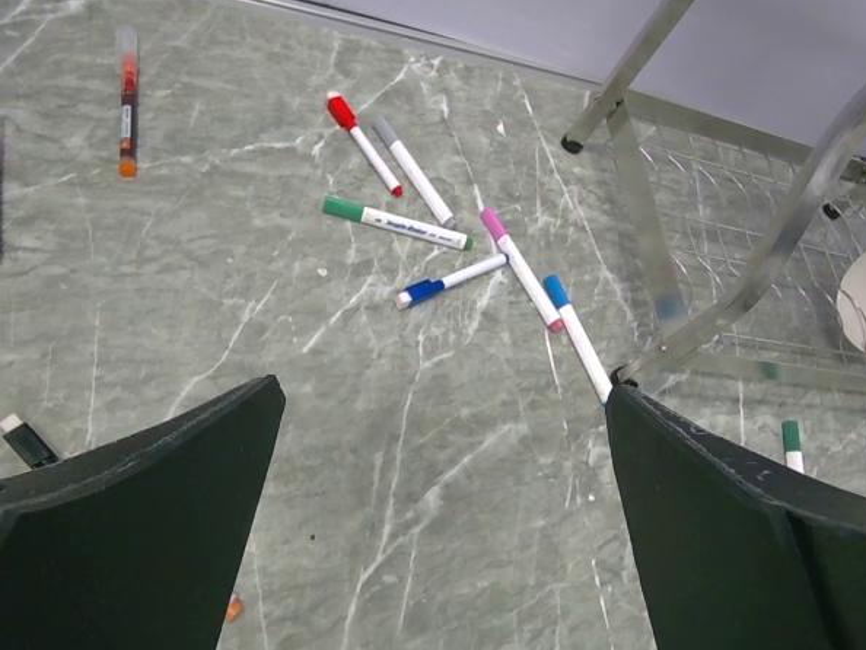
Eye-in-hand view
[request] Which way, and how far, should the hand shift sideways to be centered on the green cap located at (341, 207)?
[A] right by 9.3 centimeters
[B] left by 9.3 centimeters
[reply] [B] left by 9.3 centimeters
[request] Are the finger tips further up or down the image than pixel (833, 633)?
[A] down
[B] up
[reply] [B] up
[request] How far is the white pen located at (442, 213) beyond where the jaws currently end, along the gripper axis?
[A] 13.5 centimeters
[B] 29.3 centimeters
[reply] [B] 29.3 centimeters
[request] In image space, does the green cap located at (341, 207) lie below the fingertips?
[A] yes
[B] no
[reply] [B] no
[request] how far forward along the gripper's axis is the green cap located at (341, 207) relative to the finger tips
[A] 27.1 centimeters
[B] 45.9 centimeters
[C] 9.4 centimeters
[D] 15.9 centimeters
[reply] [A] 27.1 centimeters
